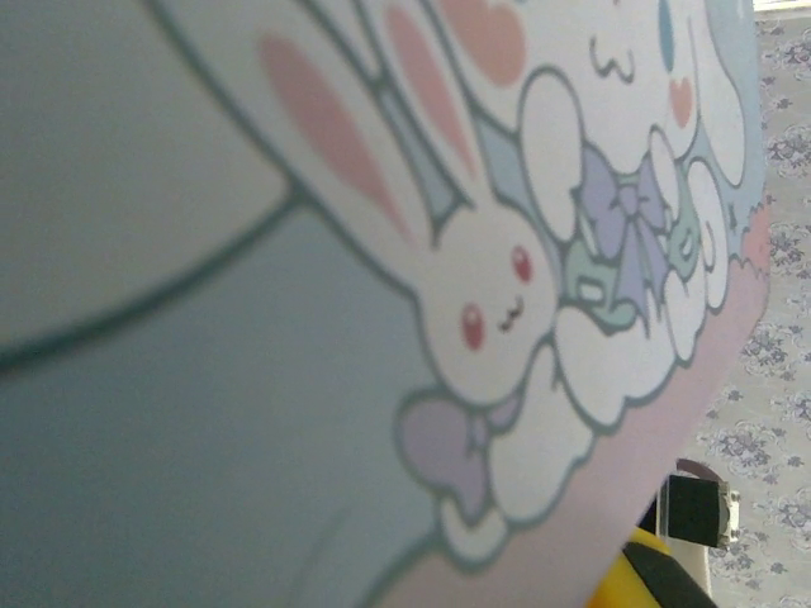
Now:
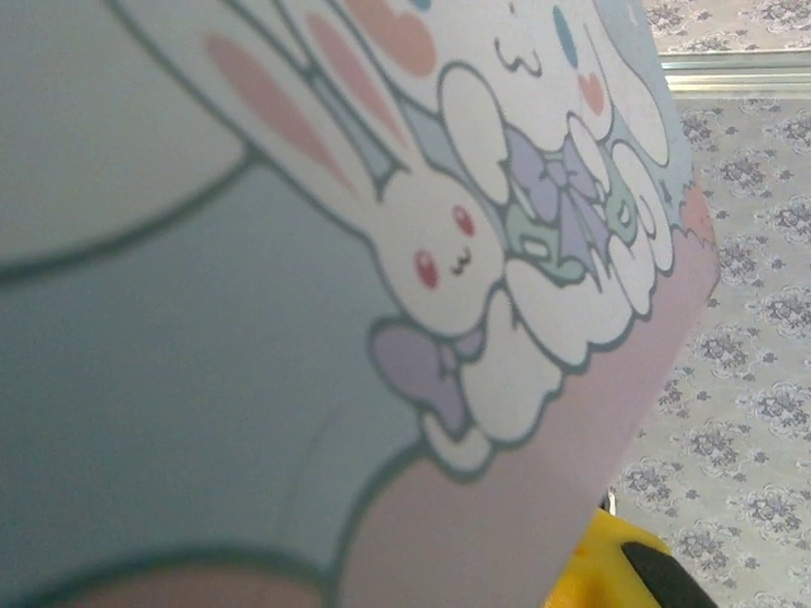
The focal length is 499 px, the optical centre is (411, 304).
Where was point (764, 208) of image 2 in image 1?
out of view
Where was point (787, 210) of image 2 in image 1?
out of view
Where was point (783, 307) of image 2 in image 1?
out of view
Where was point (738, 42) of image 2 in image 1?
out of view
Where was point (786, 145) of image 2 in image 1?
out of view
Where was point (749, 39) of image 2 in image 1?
out of view
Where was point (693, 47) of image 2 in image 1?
out of view
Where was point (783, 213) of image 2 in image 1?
out of view
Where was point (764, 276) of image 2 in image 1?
out of view
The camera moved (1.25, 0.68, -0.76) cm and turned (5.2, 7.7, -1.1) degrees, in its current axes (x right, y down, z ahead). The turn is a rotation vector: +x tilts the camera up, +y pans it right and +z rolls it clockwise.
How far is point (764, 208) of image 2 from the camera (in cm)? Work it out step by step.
Match in image 1: out of view, so can't triangulate
Depth by eye ≈ 61.4 cm
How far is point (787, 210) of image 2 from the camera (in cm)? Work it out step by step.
Match in image 1: out of view, so can't triangulate
Depth by eye ≈ 60.7 cm
